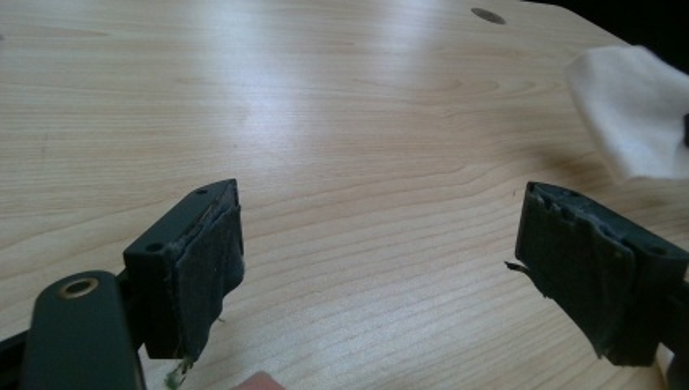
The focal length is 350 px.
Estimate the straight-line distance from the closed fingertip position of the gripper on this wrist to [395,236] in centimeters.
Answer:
5.0

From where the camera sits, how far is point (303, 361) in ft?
0.375

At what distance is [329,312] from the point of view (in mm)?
128

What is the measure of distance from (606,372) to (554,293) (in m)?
0.088

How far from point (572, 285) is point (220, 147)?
0.154 meters

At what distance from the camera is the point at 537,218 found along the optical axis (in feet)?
0.290

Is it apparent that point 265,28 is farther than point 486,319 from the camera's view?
Yes

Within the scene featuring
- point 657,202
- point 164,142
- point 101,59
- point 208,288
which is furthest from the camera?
point 657,202

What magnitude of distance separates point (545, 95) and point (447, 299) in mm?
261

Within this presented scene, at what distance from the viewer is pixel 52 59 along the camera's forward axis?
0.189 metres

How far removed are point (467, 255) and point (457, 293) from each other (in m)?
0.022

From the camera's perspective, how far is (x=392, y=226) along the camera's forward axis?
0.539 ft

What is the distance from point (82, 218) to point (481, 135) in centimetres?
22.7

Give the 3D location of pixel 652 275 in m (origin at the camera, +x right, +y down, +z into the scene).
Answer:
(0.054, 0.014, 0.061)

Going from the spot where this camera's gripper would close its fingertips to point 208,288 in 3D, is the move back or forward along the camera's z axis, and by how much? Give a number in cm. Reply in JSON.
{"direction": "back", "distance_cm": 3.6}

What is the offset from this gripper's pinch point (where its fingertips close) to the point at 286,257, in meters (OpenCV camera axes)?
(-0.032, 0.017, 0.026)

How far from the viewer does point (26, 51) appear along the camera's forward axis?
18.9 centimetres

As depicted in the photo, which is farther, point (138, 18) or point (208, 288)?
point (138, 18)

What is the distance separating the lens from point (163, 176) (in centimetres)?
15.3

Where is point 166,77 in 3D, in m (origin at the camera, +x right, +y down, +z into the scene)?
(-0.103, -0.068, 0.202)

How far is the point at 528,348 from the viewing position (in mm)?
137

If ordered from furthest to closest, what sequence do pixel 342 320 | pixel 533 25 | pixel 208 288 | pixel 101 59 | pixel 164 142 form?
pixel 533 25
pixel 101 59
pixel 164 142
pixel 342 320
pixel 208 288

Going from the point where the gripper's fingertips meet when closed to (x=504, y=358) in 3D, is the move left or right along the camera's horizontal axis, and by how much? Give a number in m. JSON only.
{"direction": "right", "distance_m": 0.051}

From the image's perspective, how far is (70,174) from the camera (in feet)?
0.465

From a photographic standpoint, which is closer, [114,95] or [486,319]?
[486,319]

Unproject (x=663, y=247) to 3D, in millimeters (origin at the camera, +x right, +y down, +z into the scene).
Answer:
(57, 9, 62)

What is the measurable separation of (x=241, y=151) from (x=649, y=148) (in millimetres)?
221
